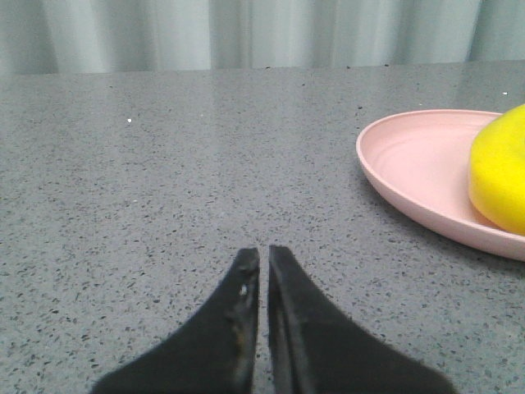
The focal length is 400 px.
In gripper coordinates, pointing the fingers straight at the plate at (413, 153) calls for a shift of 12.2cm to the right and 2.1cm down.
